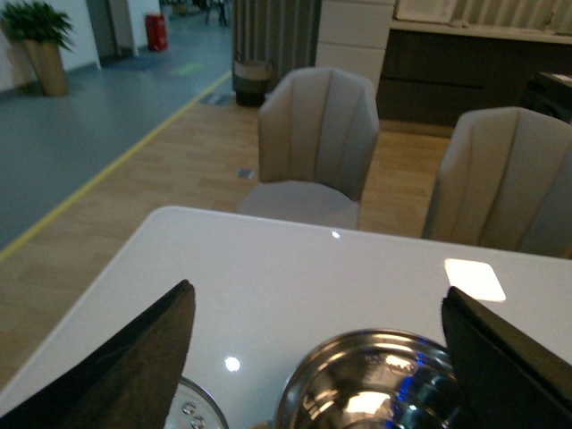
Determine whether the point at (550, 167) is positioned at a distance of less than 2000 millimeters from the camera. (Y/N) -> Y.
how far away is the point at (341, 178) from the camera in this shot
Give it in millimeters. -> 1484 millimeters.
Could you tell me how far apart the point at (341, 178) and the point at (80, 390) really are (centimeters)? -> 146.3 centimeters.
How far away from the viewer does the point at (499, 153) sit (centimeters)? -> 109.6 centimeters.
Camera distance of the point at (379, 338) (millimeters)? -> 379 millimeters.
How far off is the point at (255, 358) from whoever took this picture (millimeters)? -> 514 millimeters.
